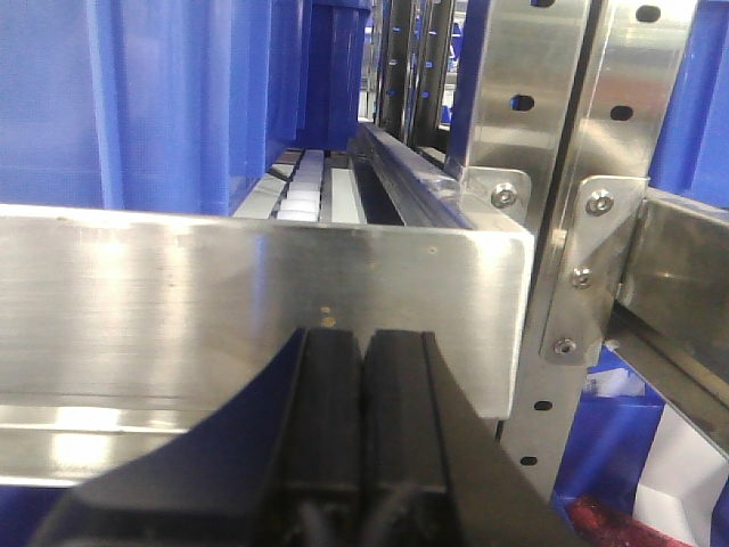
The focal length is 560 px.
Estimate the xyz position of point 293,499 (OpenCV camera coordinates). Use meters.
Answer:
(-0.007, 0.030, 0.066)

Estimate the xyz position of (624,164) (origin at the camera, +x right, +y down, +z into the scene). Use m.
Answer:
(0.142, -0.044, 0.295)

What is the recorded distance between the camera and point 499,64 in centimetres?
28.6

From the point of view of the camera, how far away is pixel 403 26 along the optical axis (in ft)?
2.744

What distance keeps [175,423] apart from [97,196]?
3.59 inches

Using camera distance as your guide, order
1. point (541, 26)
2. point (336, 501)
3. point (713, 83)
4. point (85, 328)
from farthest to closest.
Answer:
point (713, 83), point (541, 26), point (85, 328), point (336, 501)

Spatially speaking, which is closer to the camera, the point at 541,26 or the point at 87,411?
the point at 87,411

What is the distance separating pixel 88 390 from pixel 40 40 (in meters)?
0.122

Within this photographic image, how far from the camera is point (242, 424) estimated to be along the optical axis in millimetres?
77

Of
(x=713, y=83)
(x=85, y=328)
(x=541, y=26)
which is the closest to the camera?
(x=85, y=328)

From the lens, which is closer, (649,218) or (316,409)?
(316,409)

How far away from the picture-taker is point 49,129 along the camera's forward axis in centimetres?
21.0

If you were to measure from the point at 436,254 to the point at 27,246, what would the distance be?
0.437 ft

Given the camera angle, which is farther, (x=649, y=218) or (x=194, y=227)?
(x=649, y=218)

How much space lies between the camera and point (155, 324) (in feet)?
0.600

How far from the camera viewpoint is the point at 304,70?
0.593 m

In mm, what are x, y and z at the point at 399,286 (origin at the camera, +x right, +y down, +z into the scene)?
(16, 13, 187)

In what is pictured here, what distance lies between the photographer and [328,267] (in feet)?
0.609

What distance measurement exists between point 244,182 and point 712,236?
231 mm

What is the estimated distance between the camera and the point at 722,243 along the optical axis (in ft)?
0.870

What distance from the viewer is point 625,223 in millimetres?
318

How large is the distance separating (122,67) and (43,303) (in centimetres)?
8.3

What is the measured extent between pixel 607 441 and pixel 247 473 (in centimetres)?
98.4
